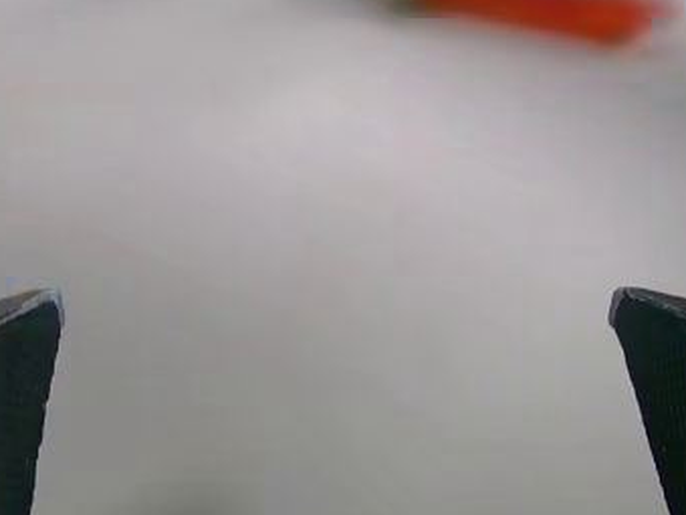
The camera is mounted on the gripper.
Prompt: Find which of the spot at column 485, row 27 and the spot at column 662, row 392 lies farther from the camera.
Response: Comparing how far the spot at column 485, row 27 and the spot at column 662, row 392 are from the camera, the farther is the spot at column 485, row 27.

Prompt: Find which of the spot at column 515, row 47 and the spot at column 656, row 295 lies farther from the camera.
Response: Comparing how far the spot at column 515, row 47 and the spot at column 656, row 295 are from the camera, the farther is the spot at column 515, row 47.

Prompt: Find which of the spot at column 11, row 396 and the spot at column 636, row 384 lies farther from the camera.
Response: Comparing how far the spot at column 11, row 396 and the spot at column 636, row 384 are from the camera, the farther is the spot at column 636, row 384.

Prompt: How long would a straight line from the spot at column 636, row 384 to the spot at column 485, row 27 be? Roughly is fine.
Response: The distance of the spot at column 636, row 384 from the spot at column 485, row 27 is about 10 inches.

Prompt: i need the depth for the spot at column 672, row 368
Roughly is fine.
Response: The distance from the camera to the spot at column 672, row 368 is 4 inches.

